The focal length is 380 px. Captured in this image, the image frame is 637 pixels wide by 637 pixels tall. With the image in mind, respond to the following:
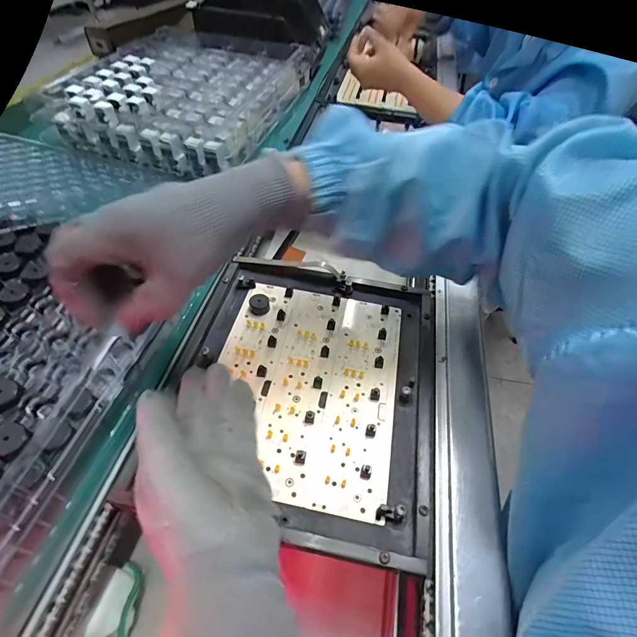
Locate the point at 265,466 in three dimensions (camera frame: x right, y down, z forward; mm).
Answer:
(-43, 119, 305)

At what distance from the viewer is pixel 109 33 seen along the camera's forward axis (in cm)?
71.6

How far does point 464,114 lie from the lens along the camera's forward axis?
0.60 meters

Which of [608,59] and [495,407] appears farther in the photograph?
[495,407]

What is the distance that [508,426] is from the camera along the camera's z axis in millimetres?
1085

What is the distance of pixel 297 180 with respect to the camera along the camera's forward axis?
0.789 feet

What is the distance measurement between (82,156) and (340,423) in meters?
0.51

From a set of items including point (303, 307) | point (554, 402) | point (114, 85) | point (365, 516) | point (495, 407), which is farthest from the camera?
point (495, 407)

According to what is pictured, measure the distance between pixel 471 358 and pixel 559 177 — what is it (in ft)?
0.60

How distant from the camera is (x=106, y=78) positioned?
1.794 ft

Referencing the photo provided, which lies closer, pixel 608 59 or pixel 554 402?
pixel 554 402

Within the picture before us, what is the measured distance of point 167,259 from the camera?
0.23 metres

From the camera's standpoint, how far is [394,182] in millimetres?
253

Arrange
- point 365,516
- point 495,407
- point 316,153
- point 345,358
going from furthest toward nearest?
point 495,407
point 345,358
point 365,516
point 316,153

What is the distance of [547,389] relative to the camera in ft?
0.70

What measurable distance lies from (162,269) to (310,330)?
0.19 m

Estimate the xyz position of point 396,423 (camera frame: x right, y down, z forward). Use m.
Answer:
(0.069, 0.093, 0.336)

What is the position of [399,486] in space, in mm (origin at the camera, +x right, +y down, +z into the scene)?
(63, 132, 298)

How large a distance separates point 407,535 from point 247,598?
147 mm

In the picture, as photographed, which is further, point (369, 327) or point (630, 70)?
point (630, 70)

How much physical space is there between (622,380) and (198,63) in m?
0.74

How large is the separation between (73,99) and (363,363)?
509mm

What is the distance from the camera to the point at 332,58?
813mm
